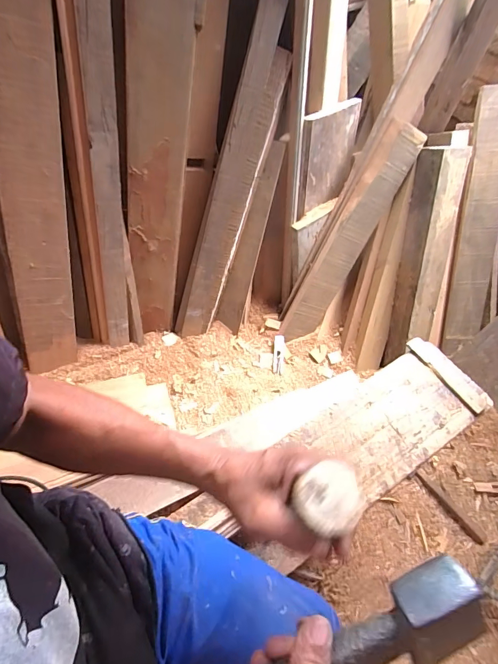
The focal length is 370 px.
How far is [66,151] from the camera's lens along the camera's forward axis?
0.704m

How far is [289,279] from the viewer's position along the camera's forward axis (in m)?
1.176

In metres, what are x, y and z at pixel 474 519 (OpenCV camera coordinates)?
(0.690, 0.574, 1.124)

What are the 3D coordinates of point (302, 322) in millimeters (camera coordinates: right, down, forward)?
(171, -32, 1185)

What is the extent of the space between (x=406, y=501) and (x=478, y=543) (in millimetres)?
228

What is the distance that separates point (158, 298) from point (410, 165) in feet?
2.533

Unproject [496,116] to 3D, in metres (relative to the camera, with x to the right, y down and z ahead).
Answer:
(0.682, -0.593, 1.014)

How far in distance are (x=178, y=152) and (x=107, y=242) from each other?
24.8 centimetres

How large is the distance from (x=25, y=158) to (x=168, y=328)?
550 millimetres

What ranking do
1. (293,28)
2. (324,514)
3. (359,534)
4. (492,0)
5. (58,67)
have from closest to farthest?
1. (324,514)
2. (58,67)
3. (293,28)
4. (492,0)
5. (359,534)

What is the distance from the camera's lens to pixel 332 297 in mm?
1153

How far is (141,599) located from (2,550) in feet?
0.621

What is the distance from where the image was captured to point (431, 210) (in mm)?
1010

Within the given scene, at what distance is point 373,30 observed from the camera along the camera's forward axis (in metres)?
0.983

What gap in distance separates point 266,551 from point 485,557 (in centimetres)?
86.4

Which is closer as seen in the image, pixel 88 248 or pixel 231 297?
pixel 88 248

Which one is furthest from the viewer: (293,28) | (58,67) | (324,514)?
(293,28)

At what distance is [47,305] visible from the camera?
833mm

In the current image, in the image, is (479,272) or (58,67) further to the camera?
(479,272)

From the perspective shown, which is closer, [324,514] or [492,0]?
[324,514]

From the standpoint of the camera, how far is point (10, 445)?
37.1 cm

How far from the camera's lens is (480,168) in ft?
3.517

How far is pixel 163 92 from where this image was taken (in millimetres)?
698
